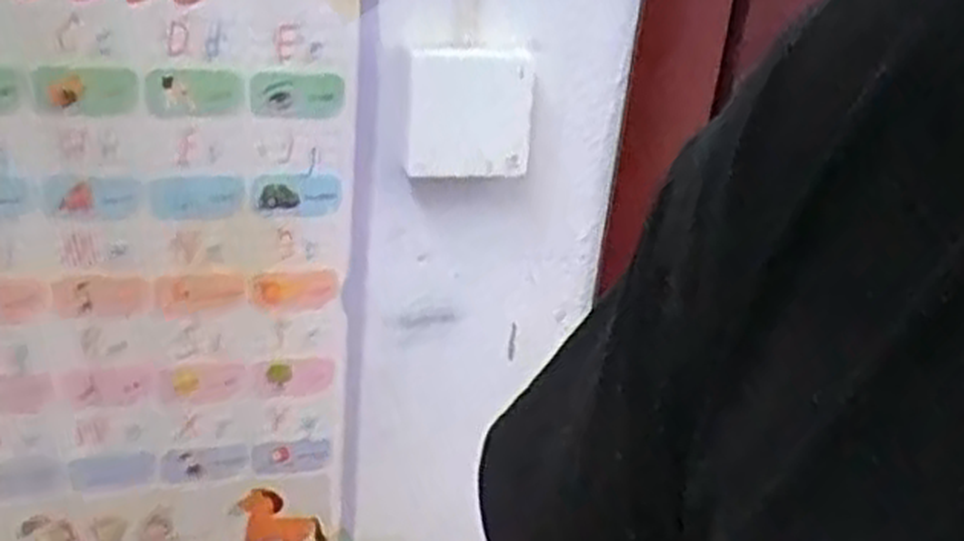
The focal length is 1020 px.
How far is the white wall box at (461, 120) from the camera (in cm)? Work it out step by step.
Endpoints: (407, 110), (531, 110)
Real size ≈ 8.8 cm
Apparent size = 531 − 407 = 124 px
Distance from the camera = focal length × real size ÷ apparent size = 1020 × 8.8 ÷ 124 = 72.4 cm
